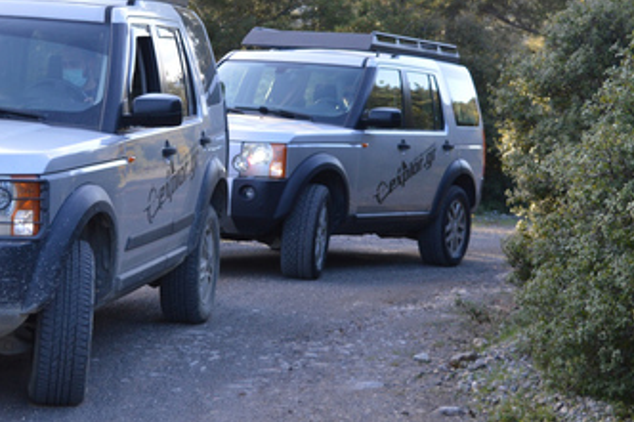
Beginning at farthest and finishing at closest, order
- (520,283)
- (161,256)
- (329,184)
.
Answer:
(329,184) > (520,283) > (161,256)

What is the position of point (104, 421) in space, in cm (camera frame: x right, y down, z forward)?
(-106, 105, 661)

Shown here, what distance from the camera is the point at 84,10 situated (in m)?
7.70

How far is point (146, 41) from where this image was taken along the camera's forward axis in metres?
8.10

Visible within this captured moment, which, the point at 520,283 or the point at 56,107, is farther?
the point at 520,283

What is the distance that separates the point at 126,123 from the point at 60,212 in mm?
1171

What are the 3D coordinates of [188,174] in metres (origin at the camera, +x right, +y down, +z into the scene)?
(-0.85, -0.24, 8.70)

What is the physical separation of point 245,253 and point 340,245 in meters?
2.55

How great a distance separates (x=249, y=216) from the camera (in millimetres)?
11630

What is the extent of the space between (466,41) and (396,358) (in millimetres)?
25394

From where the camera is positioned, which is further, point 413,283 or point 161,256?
point 413,283

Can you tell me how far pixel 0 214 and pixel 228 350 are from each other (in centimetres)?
274

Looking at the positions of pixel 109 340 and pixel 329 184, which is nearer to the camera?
pixel 109 340

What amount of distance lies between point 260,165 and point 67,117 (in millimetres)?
4491

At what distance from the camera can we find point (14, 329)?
626 centimetres

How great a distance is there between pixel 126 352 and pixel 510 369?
236 centimetres

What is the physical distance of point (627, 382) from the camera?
558 centimetres

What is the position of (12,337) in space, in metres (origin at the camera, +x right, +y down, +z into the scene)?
(-1.55, 0.64, 6.70)

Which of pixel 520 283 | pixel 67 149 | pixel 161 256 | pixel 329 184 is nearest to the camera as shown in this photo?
pixel 67 149

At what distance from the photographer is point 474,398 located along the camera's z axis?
7.66m

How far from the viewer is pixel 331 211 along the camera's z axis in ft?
41.1

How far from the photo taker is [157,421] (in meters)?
6.71

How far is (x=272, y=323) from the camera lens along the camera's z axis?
9639 millimetres
